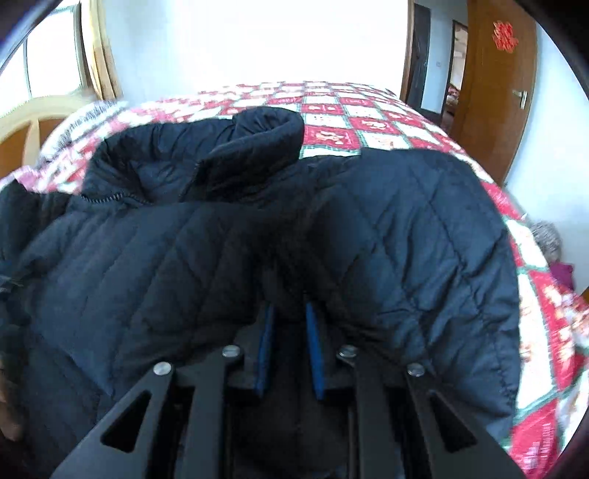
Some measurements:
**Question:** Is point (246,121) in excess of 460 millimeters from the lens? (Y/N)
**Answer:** N

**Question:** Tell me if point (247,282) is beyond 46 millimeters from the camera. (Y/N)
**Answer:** Y

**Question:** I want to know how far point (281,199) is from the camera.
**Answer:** 157 millimeters

